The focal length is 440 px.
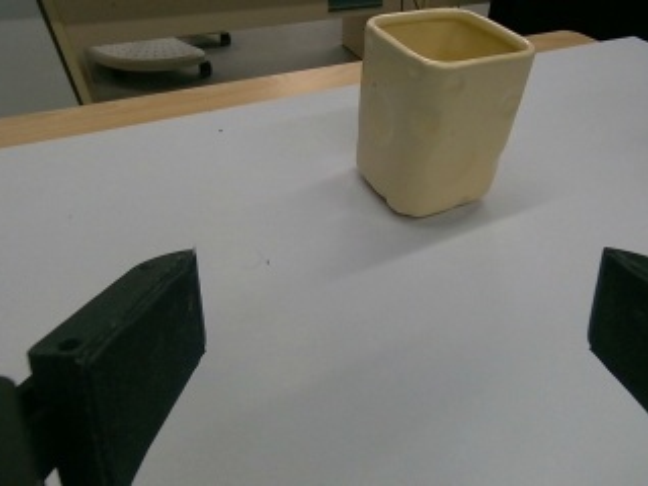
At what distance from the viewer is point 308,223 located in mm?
294

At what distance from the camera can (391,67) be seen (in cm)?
24.4

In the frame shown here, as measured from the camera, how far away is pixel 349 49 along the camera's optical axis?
6.714 ft

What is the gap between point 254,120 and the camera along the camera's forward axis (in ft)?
1.288

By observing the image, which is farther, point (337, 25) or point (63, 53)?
point (337, 25)

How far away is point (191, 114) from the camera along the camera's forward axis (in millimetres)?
434

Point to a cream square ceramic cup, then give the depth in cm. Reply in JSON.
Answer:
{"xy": [442, 108], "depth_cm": 23.4}

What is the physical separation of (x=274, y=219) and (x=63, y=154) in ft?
0.596

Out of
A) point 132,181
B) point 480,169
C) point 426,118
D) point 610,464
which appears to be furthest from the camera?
point 132,181

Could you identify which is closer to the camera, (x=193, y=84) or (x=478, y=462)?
(x=478, y=462)

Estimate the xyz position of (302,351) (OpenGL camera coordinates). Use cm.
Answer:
(-1.0, -5.5, -22.5)

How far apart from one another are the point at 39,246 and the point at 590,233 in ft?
1.169

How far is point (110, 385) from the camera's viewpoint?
6.5cm

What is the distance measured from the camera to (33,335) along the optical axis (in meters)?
0.231

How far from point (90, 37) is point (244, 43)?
940mm

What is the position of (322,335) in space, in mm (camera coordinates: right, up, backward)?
(0, -48, -231)

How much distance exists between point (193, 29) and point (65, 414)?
4.819 feet

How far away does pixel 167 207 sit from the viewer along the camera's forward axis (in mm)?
304
